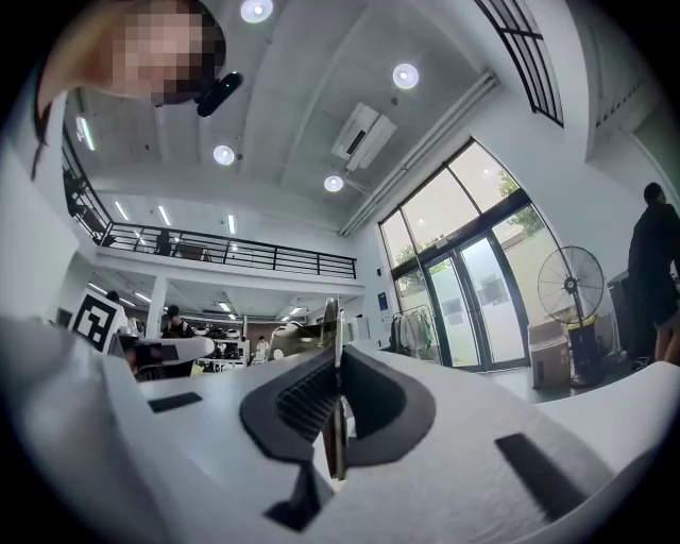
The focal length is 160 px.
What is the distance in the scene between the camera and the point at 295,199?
203.11 inches

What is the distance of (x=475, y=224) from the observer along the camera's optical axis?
2.421 m

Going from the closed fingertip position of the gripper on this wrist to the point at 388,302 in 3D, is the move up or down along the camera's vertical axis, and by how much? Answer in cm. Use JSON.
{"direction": "down", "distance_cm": 83.3}

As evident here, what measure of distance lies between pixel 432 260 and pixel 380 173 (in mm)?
3047

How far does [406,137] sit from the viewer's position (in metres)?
3.448

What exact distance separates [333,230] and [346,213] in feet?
3.683

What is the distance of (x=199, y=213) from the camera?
153.46 inches

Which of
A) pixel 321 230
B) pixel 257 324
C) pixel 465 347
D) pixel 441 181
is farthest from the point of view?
pixel 257 324

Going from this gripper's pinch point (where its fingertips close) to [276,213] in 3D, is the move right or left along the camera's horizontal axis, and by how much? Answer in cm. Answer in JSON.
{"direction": "left", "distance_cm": 200.4}

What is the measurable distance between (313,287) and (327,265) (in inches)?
39.33

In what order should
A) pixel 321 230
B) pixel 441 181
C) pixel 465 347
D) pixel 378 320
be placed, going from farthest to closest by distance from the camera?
pixel 321 230
pixel 378 320
pixel 441 181
pixel 465 347

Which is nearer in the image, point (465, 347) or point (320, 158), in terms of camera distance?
point (465, 347)

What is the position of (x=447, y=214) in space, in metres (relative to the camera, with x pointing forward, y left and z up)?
(2.995, -2.299, 1.149)

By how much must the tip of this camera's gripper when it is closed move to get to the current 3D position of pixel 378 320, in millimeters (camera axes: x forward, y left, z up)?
(3993, -1007, -1370)

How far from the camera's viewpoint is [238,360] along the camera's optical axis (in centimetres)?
279.9

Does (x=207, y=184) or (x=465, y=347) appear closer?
(x=465, y=347)

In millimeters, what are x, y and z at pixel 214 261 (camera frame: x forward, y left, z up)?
(3189, 2998, 125)

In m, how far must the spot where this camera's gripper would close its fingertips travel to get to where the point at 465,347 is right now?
3.552

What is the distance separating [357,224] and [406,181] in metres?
2.079

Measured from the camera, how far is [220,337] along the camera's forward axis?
273.5 cm

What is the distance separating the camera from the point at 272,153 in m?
3.981

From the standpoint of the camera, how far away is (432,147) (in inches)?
113.23

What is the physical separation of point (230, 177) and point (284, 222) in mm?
2454

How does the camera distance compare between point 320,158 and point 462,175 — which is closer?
point 462,175

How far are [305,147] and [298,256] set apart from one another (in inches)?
125.59

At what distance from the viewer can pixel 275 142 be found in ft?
12.151

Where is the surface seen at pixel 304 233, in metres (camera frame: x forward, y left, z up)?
(5.005, 1.189, 1.095)
